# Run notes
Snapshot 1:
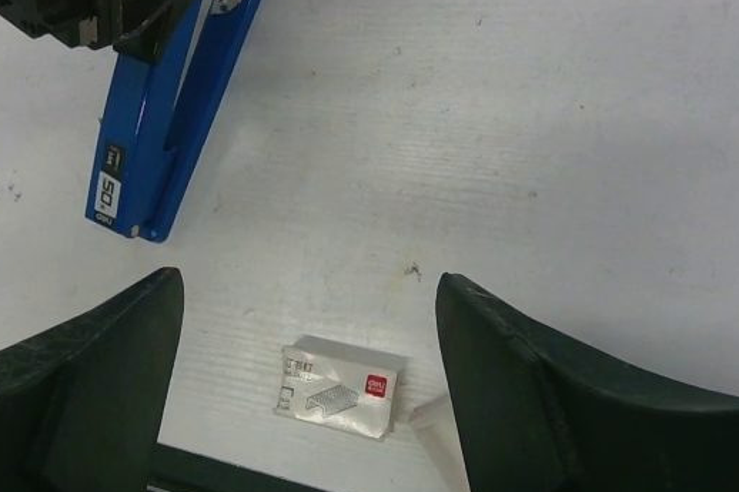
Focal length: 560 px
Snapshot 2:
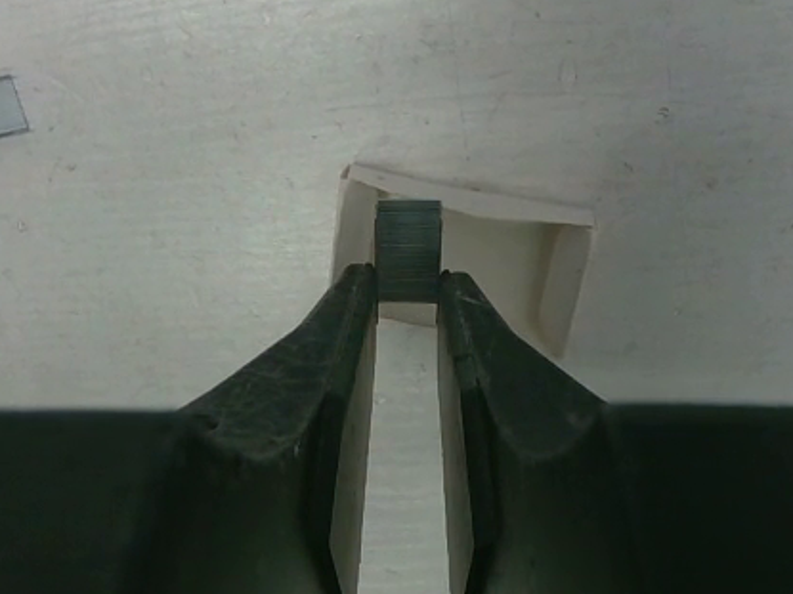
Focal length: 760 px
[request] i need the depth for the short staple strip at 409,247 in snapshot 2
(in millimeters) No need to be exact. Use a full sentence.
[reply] From where the picture was taken, the short staple strip at 409,247 in snapshot 2 is about 147 millimetres away.
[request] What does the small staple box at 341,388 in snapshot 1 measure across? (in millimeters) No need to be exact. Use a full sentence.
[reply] To grasp the small staple box at 341,388 in snapshot 1, the gripper must open about 49 millimetres.
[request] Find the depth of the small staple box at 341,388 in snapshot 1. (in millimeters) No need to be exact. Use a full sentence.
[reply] The camera sees the small staple box at 341,388 in snapshot 1 at a depth of 240 millimetres.
